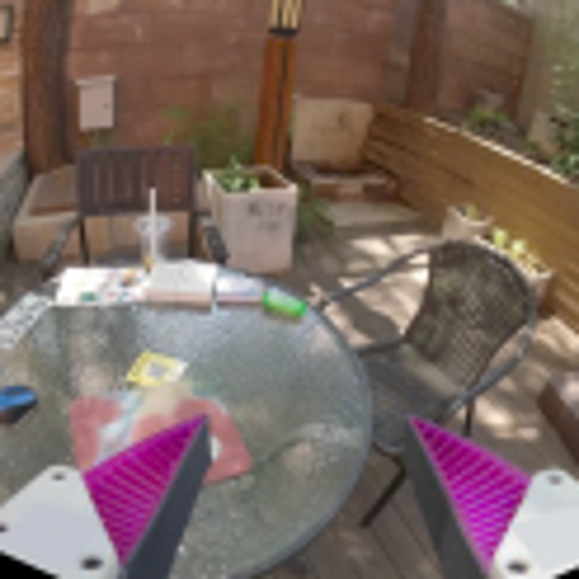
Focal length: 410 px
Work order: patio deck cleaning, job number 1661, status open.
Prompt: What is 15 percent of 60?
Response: It is 9

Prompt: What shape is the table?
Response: The table is round.

Prompt: Please report the distance between the lens and the spot at (181, 30). Tell me briefly.
Response: It's roughly 9.6 ft from the lens.

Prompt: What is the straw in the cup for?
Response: It is used for sipping a drink.

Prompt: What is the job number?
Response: The job number is 1661.

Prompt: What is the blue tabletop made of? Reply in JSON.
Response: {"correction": "the tabletop is not blue; it is clear greyish glass", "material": "glass"}

Prompt: Estimate depth: the metal chair at (468, 308). Tell me briefly.
Response: Maybe 4.0 ft.

